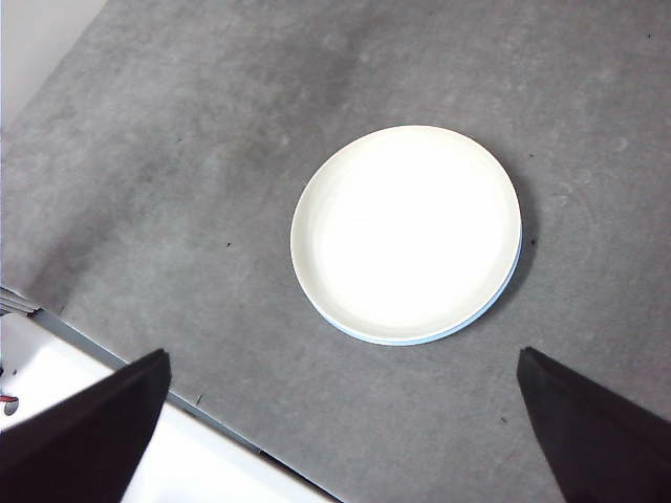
(1) Need depth of the white plate at column 406, row 234 from the camera.
A. 174.7 centimeters
B. 87.3 centimeters
C. 43.7 centimeters
Solution: C
(2) Need depth of pixel column 144, row 64 from the camera.
A. 14.0 centimeters
B. 67.7 centimeters
C. 30.8 centimeters
D. 6.4 centimeters
Solution: B
(3) Need depth of pixel column 83, row 212 from the camera.
A. 25.3 centimeters
B. 38.6 centimeters
C. 59.1 centimeters
Solution: C
